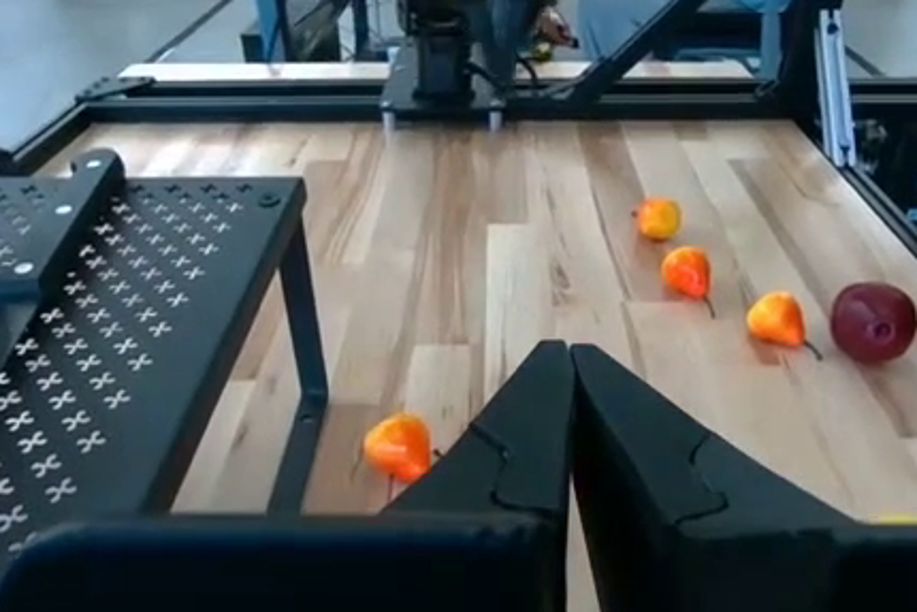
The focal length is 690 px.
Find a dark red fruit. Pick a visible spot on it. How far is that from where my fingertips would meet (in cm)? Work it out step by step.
Where the fingertips would meet: pixel (567, 388), depth ≈ 11.0 cm
Dark red fruit: pixel (871, 310), depth ≈ 39.1 cm
Ahead = object depth - fingertip depth = 39.1 - 11.0 = 28.1 cm
Right of the fingertips ≈ 19.9 cm
Down from the fingertips ≈ 0.5 cm
Straight-line distance = √(ahead² + right² + down²) = √(28.1² + 19.9² + 0.5²) = 34.4 cm
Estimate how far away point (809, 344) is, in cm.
42.3
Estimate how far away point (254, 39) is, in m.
2.054
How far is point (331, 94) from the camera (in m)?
0.757
